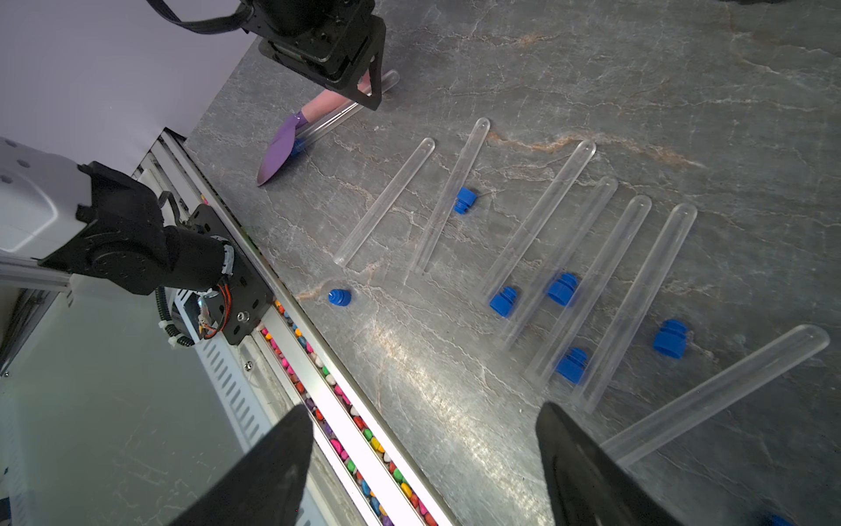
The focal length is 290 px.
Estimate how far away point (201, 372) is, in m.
0.343
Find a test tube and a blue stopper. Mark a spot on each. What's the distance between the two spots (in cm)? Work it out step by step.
Test tube: pixel (743, 382), depth ≈ 17.9 cm
Blue stopper: pixel (670, 340), depth ≈ 18.7 cm
Gap across the image ≈ 4.4 cm
Depth gap = 18.7 − 17.9 = 0.8 cm
Distance = √(gap across the image² + depth gap²) = √(4.4² + 0.8²) = 4.5 cm
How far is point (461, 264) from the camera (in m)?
0.261
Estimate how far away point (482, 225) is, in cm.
26.2
